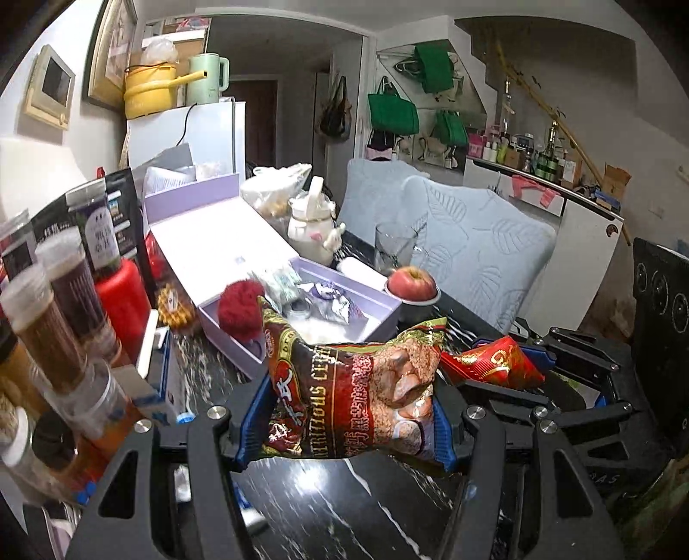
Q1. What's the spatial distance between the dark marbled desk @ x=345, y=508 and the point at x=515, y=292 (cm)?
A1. 53.5 cm

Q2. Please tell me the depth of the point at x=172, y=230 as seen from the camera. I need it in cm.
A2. 40.6 cm

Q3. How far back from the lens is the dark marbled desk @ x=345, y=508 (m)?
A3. 0.193 m

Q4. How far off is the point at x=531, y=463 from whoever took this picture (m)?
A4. 0.054 m

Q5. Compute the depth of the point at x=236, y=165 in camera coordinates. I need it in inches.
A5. 38.0 in

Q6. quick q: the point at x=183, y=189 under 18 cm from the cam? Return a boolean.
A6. false

